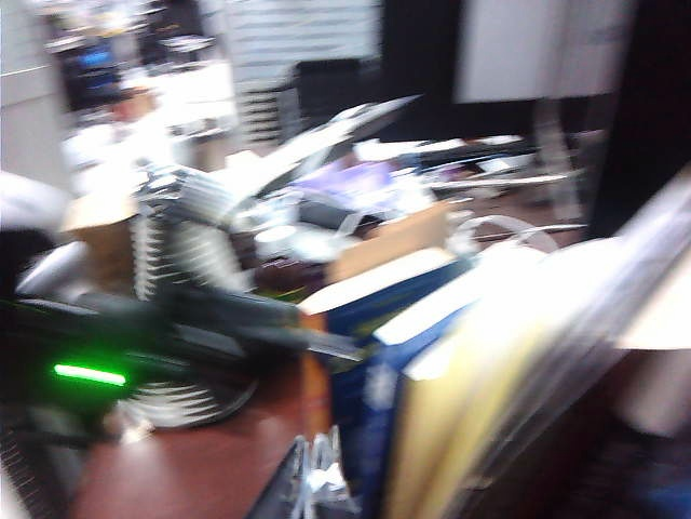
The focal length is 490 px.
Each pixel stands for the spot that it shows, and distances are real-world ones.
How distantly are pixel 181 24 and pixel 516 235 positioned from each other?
4324 mm

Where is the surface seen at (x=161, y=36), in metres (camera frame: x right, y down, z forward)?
(-1.677, -1.952, 4.350)

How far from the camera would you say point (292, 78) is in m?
2.443

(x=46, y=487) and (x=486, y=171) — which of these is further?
(x=486, y=171)

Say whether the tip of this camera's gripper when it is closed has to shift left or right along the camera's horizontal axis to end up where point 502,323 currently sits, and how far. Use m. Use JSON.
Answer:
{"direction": "right", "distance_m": 0.088}

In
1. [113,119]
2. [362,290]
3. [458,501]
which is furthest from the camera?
[113,119]

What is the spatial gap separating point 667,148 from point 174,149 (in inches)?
30.63

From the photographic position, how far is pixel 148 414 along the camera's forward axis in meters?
0.564

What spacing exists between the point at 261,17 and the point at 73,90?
283.1 cm

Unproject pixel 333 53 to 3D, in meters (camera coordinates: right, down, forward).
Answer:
(-0.095, -1.047, 2.525)

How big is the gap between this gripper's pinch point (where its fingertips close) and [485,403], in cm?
15.3

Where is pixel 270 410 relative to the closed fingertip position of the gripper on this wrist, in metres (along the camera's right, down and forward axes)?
(-0.087, 0.143, 0.487)

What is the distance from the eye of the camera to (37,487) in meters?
0.505

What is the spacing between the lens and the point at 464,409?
0.269 meters

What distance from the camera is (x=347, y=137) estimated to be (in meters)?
0.680

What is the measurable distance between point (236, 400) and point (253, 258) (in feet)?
0.975

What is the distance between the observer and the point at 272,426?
560 mm

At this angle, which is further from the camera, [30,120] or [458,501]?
[30,120]

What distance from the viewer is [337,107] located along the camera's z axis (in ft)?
8.306

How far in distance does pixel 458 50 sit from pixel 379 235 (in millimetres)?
647

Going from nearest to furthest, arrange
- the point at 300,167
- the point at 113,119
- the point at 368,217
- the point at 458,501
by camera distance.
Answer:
1. the point at 458,501
2. the point at 300,167
3. the point at 368,217
4. the point at 113,119

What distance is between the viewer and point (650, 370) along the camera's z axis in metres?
0.224

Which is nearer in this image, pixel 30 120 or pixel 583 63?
pixel 583 63

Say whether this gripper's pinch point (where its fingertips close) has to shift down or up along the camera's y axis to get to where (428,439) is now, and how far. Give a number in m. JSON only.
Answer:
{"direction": "down", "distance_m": 0.067}

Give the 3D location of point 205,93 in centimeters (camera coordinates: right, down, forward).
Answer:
(-137.6, -154.8, 464.5)

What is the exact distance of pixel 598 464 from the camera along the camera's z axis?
0.861 ft

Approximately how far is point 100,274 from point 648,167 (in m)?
0.918
